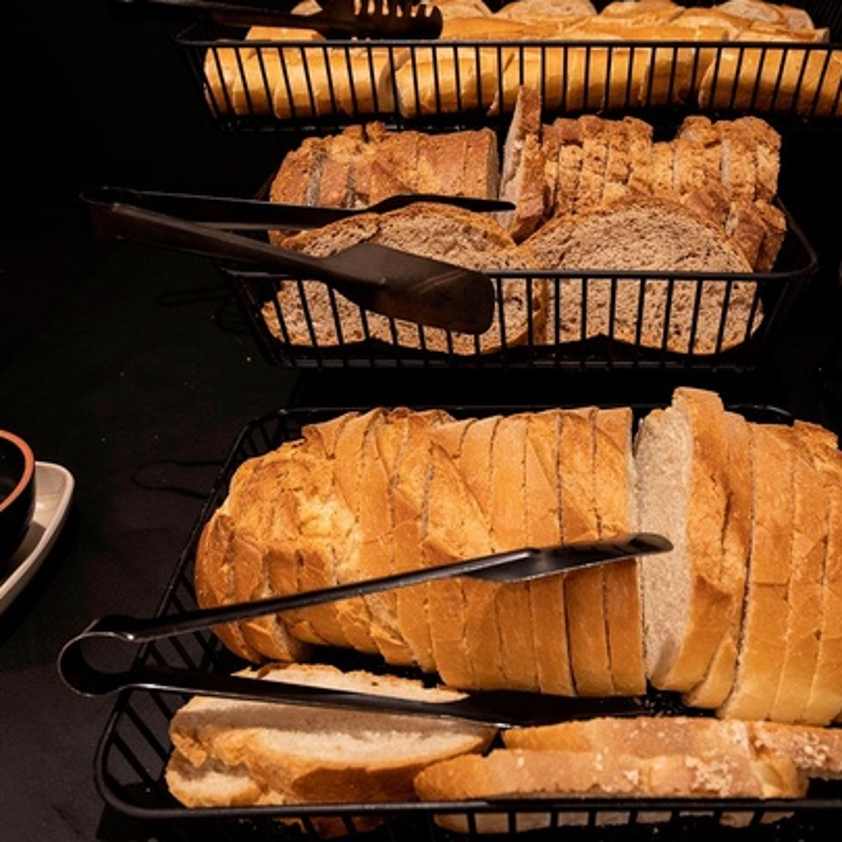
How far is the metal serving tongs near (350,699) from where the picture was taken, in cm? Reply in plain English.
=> The camera is 53.3 cm from the metal serving tongs near (350,699).
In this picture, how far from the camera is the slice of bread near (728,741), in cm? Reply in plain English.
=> The slice of bread near (728,741) sits about 51.2 cm away.
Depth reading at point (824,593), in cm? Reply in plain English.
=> The camera is 55.0 cm from point (824,593).
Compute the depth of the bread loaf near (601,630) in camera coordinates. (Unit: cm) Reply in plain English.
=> Around 55.8 cm.
